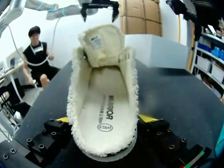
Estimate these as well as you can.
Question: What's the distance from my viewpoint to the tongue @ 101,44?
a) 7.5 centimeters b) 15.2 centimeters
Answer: b)

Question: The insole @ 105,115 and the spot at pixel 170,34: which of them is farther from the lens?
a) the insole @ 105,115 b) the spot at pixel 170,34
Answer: b)

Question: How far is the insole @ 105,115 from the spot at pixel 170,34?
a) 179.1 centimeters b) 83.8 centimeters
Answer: a)

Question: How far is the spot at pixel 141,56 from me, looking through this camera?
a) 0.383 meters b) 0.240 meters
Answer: a)

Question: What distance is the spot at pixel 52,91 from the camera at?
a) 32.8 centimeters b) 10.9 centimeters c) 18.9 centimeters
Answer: c)

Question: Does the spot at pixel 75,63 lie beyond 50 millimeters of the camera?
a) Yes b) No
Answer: a)

